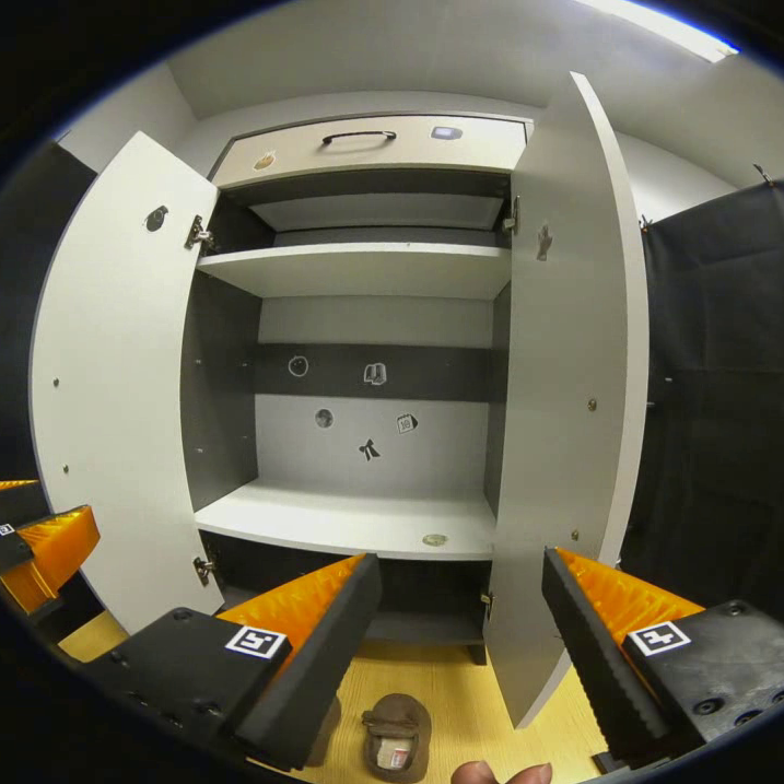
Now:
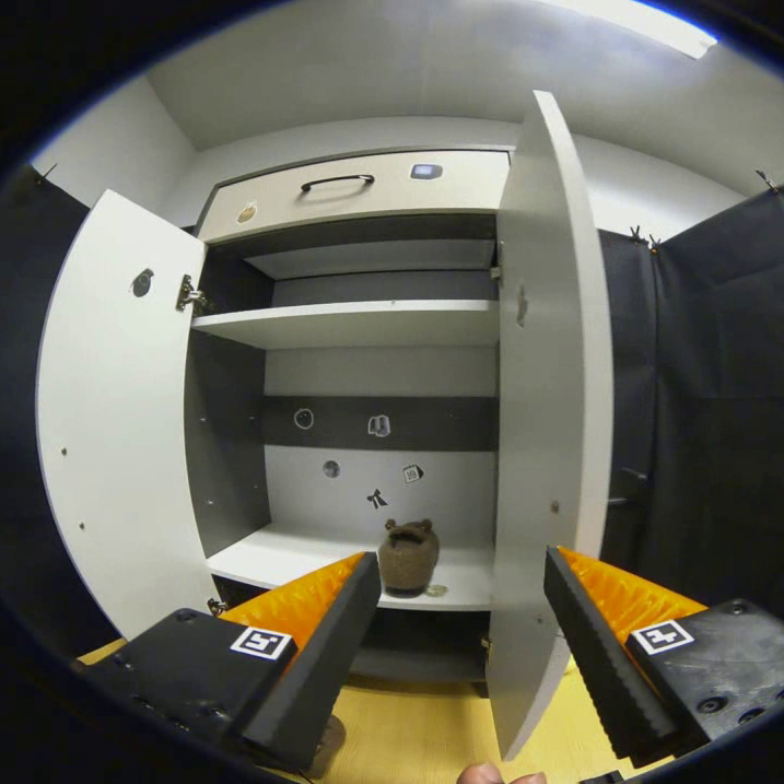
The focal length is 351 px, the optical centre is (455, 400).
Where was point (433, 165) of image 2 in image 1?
[453, 128]
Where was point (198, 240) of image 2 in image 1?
[212, 184]
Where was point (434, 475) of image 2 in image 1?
[429, 425]
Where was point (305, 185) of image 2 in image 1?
[326, 138]
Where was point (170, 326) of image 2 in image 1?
[176, 263]
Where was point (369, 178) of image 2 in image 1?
[390, 135]
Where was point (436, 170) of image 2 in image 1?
[456, 132]
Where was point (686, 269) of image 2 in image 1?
[675, 248]
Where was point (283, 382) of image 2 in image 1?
[278, 329]
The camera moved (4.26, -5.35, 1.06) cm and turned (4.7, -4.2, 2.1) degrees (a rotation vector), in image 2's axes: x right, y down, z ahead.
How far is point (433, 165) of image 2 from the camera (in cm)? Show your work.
Match in image 1: (453, 128)
Lens distortion: too large to triangulate
Depth ~ 42.6 cm
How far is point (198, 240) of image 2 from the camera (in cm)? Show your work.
Match in image 1: (212, 184)
Lens distortion: too large to triangulate
Depth ~ 39.4 cm
